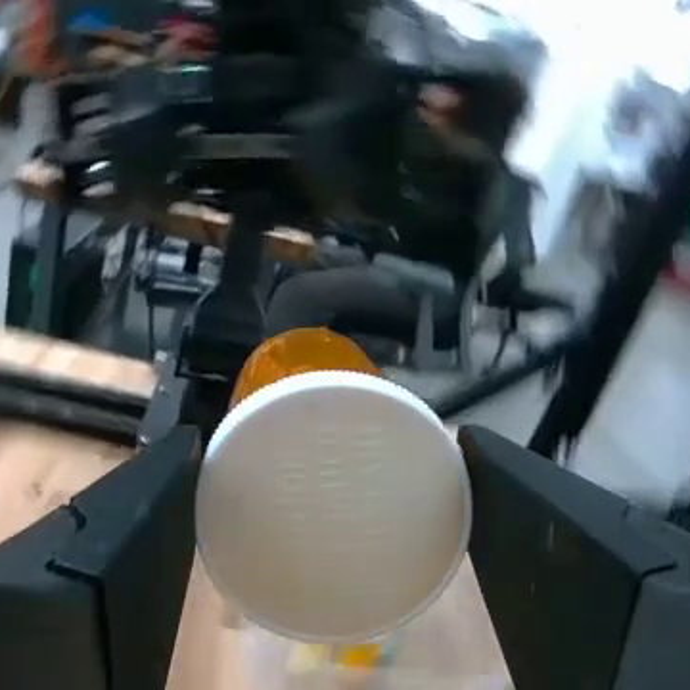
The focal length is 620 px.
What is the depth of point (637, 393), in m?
3.534
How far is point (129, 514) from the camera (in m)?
0.072
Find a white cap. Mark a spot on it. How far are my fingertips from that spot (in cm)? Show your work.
Where the fingertips would meet: at (335, 458), depth ≈ 11.0 cm
White cap: at (332, 485), depth ≈ 10.1 cm
Ahead = object depth - fingertip depth = 10.1 - 11.0 = -0.9 cm
Right of the fingertips ≈ -0.1 cm
Down from the fingertips ≈ 0.3 cm
Distance = sqrt(ahead^2 + right^2 + down^2) = sqrt((-0.9)^2 + (-0.1)^2 + 0.3^2) = 1.0 cm
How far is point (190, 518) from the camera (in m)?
0.095
